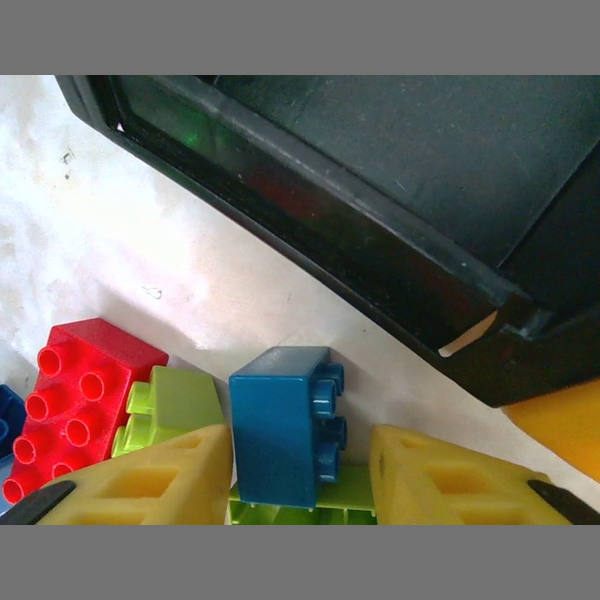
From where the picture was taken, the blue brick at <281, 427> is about 8.5 cm away.
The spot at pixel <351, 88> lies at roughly 10.1 cm from the camera.
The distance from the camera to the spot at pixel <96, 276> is 13.1 cm.
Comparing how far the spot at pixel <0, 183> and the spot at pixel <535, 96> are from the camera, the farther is the spot at pixel <0, 183>.
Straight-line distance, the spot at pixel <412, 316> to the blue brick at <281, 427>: 3.9 cm.
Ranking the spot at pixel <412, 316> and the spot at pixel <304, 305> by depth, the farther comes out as the spot at pixel <304, 305>.
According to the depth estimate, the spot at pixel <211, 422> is 10.4 cm from the camera.
